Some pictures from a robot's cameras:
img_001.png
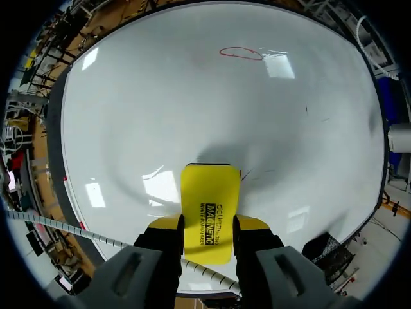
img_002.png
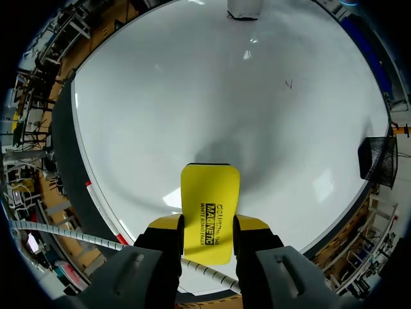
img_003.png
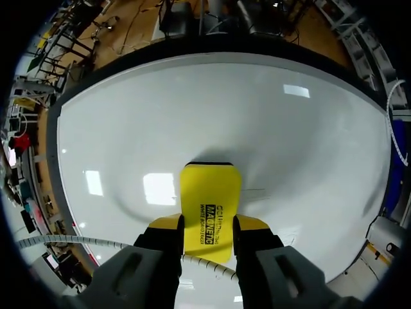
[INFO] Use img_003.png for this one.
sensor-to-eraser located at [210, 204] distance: 104 mm
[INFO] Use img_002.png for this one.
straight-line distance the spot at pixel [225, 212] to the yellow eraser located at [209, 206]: 14 mm
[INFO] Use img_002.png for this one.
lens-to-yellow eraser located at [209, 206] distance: 108 mm
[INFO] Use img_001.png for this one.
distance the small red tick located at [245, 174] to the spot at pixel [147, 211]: 140 mm
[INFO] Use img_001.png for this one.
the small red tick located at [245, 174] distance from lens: 156 mm
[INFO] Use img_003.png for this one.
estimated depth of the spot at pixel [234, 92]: 126 mm
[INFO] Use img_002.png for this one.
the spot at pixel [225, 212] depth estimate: 108 mm
